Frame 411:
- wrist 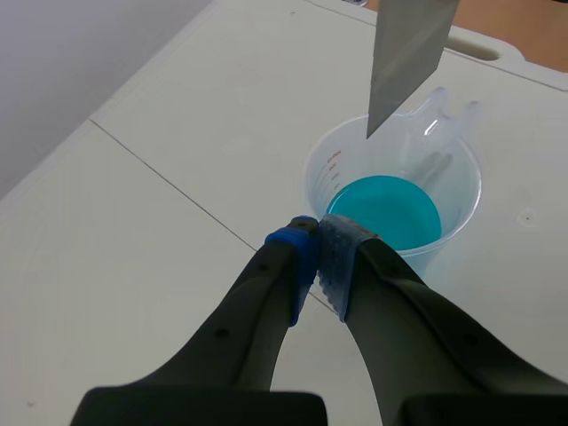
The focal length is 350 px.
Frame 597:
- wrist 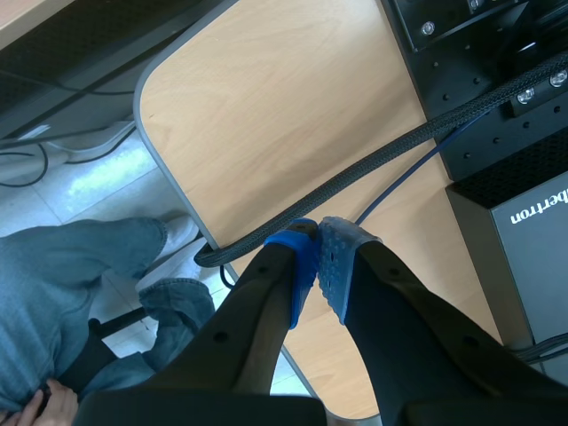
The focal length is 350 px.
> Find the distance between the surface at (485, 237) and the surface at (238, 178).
23.6 centimeters
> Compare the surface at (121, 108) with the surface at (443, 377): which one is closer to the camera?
the surface at (443, 377)
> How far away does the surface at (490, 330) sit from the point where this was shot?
41.6 centimeters
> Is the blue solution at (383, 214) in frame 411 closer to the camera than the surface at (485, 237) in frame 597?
yes
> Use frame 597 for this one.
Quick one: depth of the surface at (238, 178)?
34.2 centimeters
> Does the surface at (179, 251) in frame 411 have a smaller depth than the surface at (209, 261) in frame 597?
yes
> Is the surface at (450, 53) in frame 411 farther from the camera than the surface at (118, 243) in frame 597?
no
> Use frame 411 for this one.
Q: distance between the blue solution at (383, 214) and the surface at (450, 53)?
18.3 centimeters
